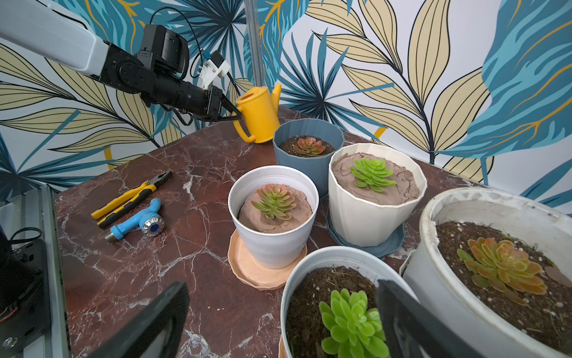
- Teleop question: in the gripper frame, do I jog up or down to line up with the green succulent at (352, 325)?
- Down
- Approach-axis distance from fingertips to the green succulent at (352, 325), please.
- Approximately 39 millimetres
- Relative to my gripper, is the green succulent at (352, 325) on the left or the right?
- Right
